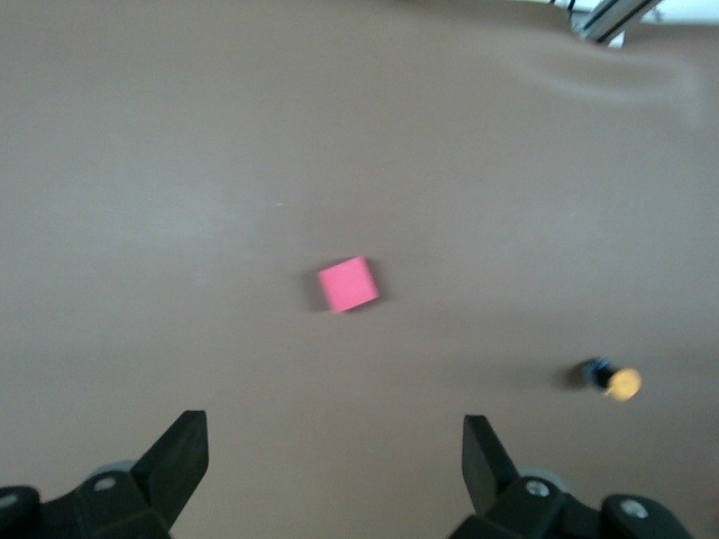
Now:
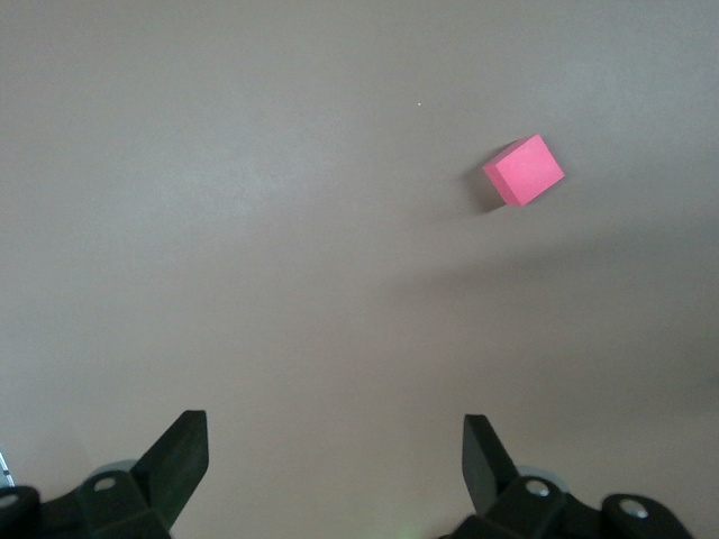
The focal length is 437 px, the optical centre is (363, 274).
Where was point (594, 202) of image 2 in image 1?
[410, 327]
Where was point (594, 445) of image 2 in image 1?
out of view
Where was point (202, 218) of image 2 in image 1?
[54, 250]
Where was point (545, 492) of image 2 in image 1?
on the gripper
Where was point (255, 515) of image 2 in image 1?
out of view
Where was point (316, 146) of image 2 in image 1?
[178, 215]
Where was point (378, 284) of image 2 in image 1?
[202, 353]
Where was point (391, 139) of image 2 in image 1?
[246, 228]
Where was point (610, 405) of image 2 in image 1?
[394, 520]
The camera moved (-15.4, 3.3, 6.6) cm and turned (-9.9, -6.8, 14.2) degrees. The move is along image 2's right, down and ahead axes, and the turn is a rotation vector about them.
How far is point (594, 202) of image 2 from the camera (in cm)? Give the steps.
In image 1: (410, 327)
Lens distortion: small
Without the rotation = (410, 327) rotated by (9.9, 6.8, -14.2) degrees = (465, 232)
Shift in x = 465 − 594 = -129 px
Pixels from centre = 465 − 363 = 102 px
Depth = (focal length × move right − pixels from centre × move ahead) / shift = (437 × (-15.4) − 102 × 6.6) / (-129) = (-6729.8 − 673.2) / (-129) = -7403 / (-129) = 57.4 cm
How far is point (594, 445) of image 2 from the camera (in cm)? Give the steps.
In image 1: out of view, so can't triangulate
Depth by eye ≈ 63.5 cm
